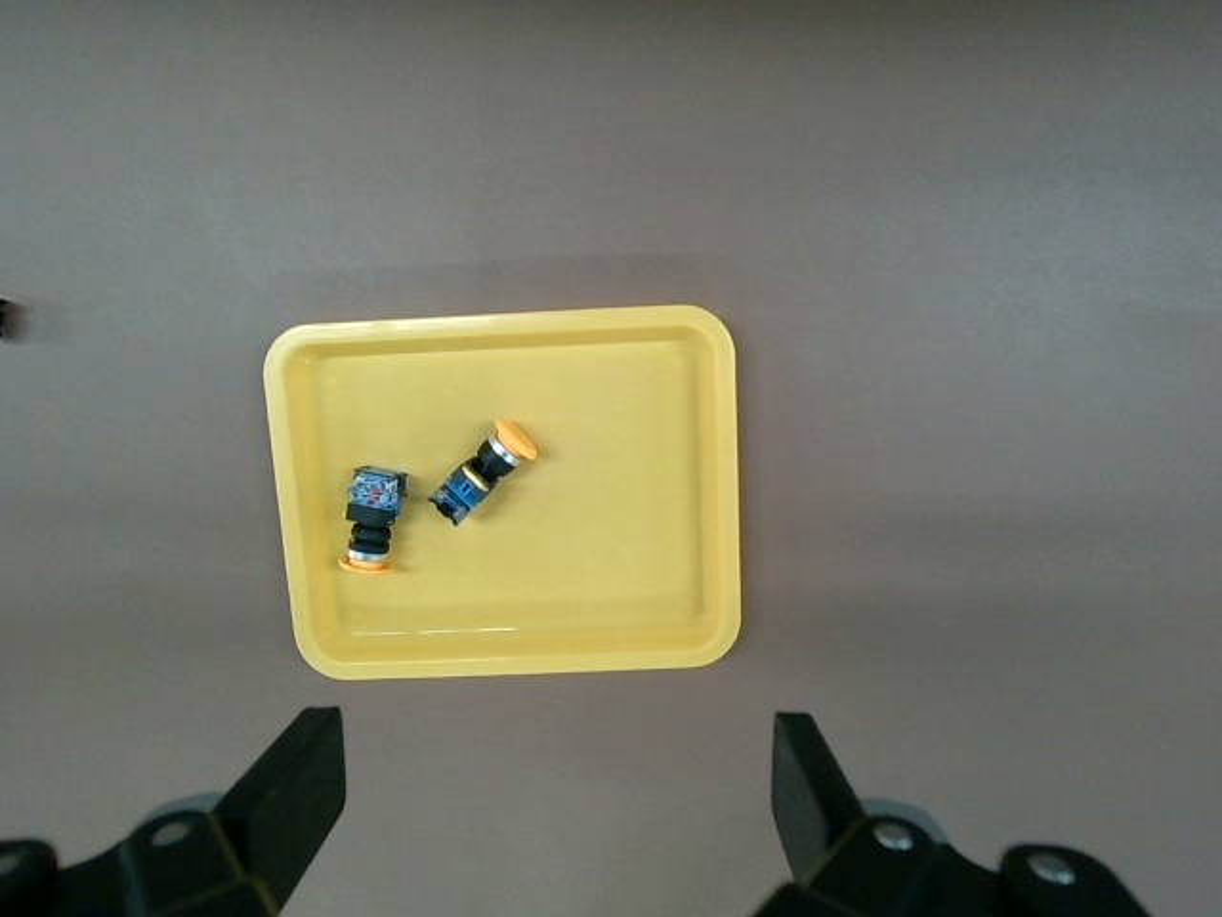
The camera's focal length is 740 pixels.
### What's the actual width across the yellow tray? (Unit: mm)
332 millimetres wide.

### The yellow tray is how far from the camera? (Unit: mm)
Estimated at 557 millimetres.

